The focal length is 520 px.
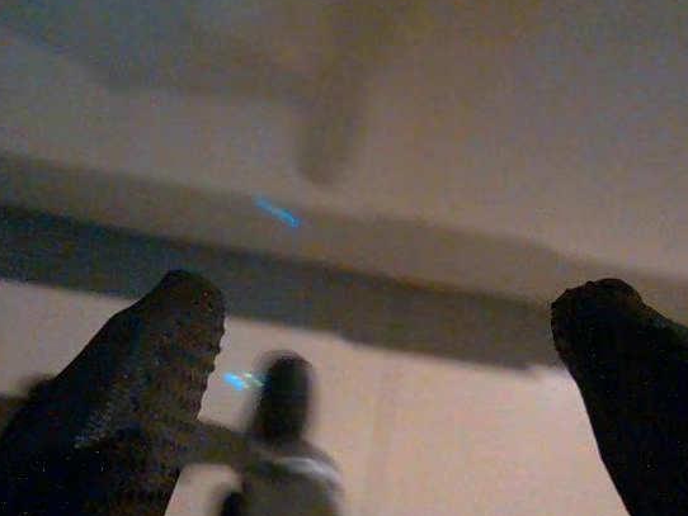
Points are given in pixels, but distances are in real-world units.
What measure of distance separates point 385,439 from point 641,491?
60.6 centimetres

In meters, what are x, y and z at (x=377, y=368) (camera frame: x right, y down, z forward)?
(0.043, 0.140, 0.654)

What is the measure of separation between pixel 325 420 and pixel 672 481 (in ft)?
1.995

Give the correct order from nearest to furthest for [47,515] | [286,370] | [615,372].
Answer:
[47,515] < [615,372] < [286,370]

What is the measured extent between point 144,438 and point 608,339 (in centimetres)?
7.1

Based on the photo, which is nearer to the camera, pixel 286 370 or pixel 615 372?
pixel 615 372

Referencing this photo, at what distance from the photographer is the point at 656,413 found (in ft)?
0.227

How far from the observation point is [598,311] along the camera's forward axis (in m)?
0.087

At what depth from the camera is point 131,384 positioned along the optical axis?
0.065 m

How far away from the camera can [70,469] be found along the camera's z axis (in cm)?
5.7

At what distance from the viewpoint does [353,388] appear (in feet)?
2.133

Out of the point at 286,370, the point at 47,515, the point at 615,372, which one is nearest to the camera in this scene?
the point at 47,515

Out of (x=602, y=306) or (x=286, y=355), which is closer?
(x=602, y=306)

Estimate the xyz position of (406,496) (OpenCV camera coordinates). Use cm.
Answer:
(7.8, 29.7, 63.6)

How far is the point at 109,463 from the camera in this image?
61 millimetres

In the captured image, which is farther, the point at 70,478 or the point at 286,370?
the point at 286,370

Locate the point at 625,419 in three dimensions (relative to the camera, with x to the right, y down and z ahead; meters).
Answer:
(0.042, 0.024, 0.076)

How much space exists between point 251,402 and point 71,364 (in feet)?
1.961

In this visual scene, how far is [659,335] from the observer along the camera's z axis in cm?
7.4

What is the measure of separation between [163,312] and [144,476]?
0.024m

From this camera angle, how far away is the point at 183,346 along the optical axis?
3.15 inches

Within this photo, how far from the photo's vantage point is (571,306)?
9.4cm

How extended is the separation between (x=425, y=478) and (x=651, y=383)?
2.062ft
